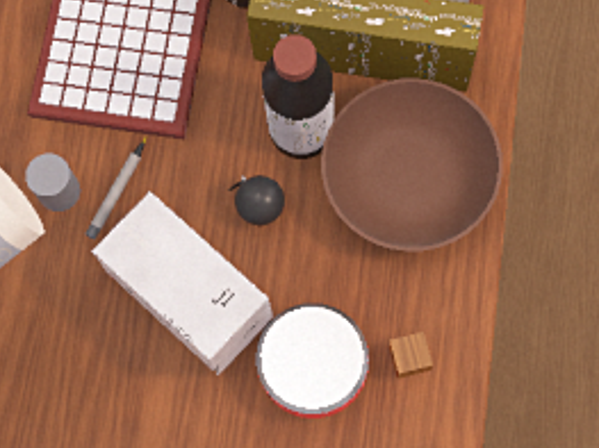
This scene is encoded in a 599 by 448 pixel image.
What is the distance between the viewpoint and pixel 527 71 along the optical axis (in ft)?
6.290

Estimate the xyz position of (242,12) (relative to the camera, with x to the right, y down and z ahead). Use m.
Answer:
(-0.047, -0.176, 1.191)

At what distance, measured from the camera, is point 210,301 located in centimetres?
105.3

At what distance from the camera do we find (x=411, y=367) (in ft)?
3.558

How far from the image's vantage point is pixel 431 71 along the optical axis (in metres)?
1.135

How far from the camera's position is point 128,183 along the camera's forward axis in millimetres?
1156

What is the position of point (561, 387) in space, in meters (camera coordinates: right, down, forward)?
(0.329, 0.206, 1.809)

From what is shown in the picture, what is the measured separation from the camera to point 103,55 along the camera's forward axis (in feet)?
3.829

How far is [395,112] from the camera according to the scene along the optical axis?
1148 mm

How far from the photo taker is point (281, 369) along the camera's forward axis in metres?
1.079
